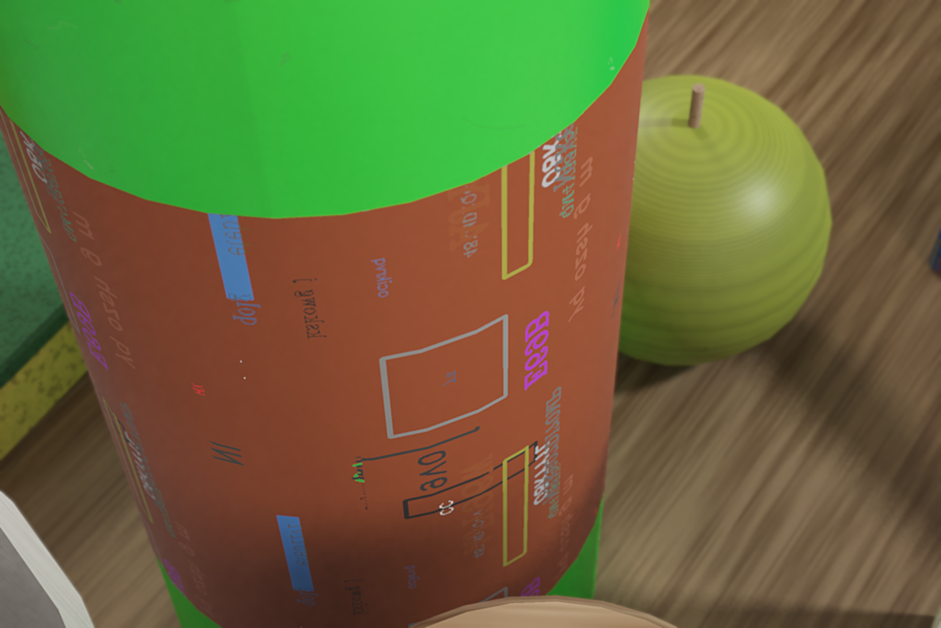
deeper of the point at column 417, row 92 and the point at column 786, row 334	The point at column 786, row 334
distance the point at column 452, row 525 to the point at column 155, row 508	0.051 m
the point at column 222, row 196 camera range	0.172 m
lens-to-point at column 155, row 508 distance	0.249 m
the point at column 709, row 230 depth (from camera)	0.308 m
more remote of the point at column 12, row 187 and the point at column 452, row 525	The point at column 12, row 187
